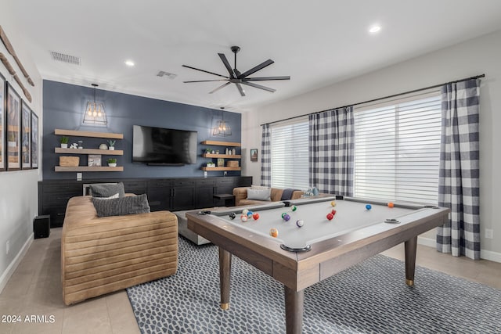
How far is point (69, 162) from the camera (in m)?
4.67
